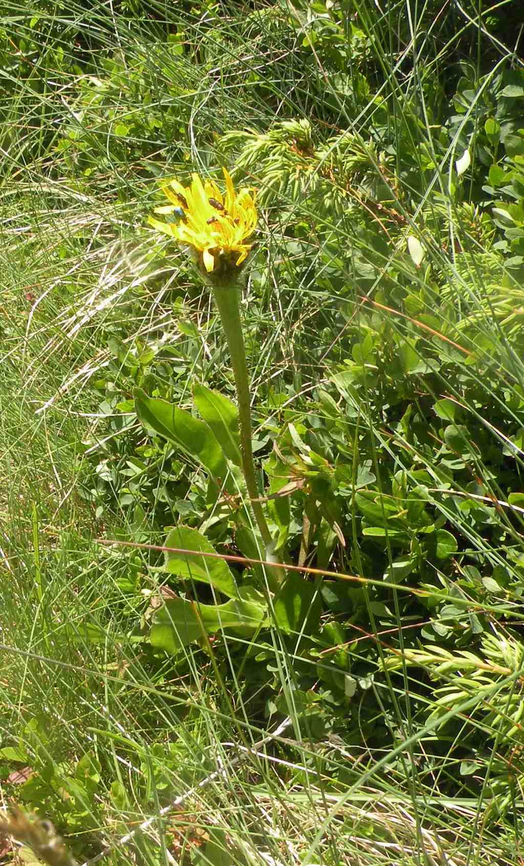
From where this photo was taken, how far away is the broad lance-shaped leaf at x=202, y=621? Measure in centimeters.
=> 65.6
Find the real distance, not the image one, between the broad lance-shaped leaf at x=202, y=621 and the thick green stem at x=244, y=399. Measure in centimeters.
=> 12.7
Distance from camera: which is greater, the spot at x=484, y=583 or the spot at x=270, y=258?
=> spot at x=270, y=258
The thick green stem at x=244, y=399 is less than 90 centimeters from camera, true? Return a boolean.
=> True
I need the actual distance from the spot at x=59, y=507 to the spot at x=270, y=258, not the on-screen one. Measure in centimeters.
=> 20.5
